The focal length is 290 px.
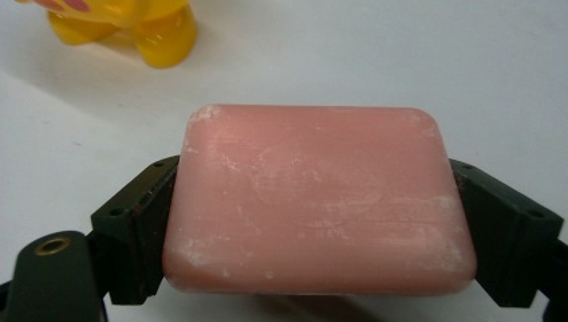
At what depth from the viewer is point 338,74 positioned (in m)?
0.15

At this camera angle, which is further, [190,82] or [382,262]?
[190,82]

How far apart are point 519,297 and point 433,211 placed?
0.03 metres

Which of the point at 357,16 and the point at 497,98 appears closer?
the point at 497,98

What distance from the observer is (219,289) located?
65mm

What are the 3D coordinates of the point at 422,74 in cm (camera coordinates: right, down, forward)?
(7.1, -4.4, 14.9)

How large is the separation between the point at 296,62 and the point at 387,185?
4.09 inches

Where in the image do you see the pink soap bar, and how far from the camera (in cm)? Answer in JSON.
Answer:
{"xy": [319, 201], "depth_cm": 7.0}

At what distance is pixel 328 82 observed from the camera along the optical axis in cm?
14.9

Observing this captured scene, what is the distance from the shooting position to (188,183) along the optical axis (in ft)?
0.24

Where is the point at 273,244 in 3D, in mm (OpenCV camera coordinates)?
(-2, 19, 65)

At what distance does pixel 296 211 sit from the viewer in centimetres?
6.9

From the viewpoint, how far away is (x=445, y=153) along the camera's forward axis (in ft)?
0.26

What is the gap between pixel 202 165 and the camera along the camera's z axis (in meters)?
0.07

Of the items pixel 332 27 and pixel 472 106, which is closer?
pixel 472 106

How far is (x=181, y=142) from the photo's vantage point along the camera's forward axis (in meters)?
0.14

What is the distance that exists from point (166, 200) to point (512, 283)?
0.280 ft

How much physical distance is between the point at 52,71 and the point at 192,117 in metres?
0.13
